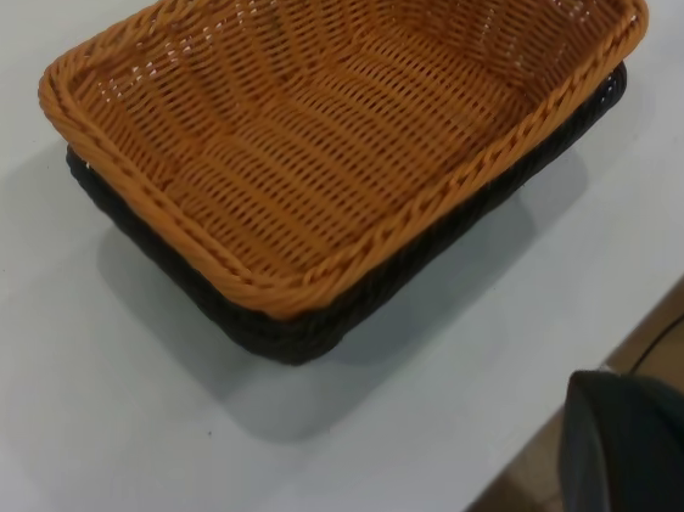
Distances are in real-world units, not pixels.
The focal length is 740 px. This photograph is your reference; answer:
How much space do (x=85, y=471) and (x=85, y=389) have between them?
4.8 cm

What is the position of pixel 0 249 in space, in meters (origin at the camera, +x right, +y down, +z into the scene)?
(-0.223, -0.004, 0.490)

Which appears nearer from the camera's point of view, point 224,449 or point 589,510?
point 589,510

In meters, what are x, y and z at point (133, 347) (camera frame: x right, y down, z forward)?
(-0.128, 0.056, 0.459)

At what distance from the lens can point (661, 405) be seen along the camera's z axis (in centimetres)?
11.1

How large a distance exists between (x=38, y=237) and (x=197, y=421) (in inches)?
6.63

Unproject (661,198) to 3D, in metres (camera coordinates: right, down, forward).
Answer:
(0.219, -0.039, 0.518)

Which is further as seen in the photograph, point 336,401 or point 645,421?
point 336,401

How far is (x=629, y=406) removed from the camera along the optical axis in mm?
110

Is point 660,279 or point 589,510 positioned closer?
point 589,510

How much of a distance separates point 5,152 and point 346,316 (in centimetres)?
31.4

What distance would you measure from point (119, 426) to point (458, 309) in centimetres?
21.7

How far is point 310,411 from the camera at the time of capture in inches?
17.38

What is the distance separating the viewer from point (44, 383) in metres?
0.448

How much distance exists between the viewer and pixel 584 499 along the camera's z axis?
0.114 meters

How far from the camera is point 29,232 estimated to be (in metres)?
0.495

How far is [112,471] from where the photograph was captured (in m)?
0.424

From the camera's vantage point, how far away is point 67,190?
51.1 cm

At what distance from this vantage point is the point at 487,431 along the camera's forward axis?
1.436 ft

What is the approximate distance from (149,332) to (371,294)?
174 millimetres

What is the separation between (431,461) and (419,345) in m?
0.071
